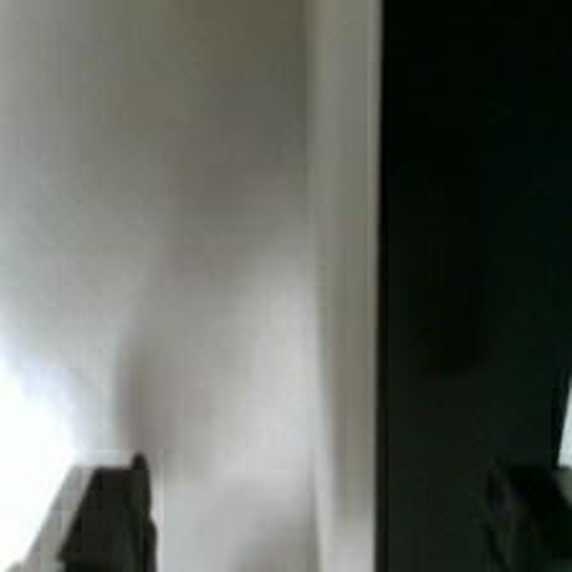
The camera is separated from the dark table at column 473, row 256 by 11 centimeters.
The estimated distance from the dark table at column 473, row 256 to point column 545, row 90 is 3 centimeters.
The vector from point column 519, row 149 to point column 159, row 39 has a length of 9 centimeters.
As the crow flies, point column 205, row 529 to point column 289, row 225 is 5 centimeters.
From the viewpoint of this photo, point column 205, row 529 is 11 centimeters away.
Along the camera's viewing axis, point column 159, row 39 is 9 centimeters out.
